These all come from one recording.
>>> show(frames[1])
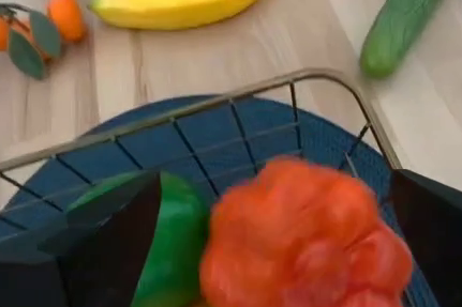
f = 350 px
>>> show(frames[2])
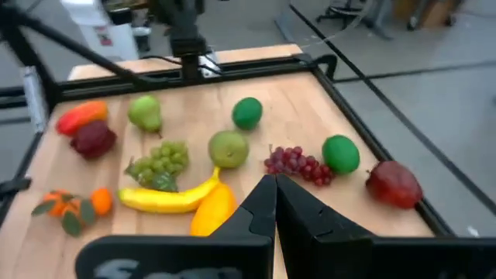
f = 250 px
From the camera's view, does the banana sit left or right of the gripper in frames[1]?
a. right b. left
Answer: b.
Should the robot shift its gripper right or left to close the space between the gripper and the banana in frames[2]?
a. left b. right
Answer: a.
